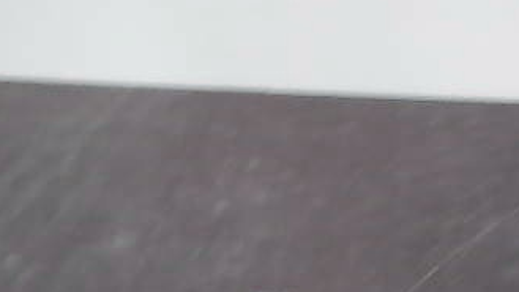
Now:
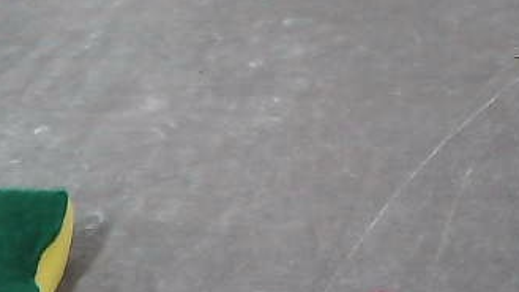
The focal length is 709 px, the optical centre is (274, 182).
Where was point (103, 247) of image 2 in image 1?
out of view
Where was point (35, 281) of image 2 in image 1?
out of view
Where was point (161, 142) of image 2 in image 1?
[129, 285]
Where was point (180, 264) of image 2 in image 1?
out of view
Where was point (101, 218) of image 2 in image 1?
out of view
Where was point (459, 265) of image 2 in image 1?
out of view
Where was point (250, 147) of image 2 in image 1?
out of view
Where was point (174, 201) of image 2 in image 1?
out of view
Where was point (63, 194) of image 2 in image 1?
out of view
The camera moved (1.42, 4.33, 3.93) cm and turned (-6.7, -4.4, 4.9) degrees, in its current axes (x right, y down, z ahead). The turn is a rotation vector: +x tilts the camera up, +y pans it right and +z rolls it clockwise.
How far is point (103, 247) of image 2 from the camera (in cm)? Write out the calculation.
In image 1: out of view, so can't triangulate
Depth by eye ≈ 35.7 cm
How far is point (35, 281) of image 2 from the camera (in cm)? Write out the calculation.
In image 1: out of view, so can't triangulate
Depth by eye ≈ 29.6 cm
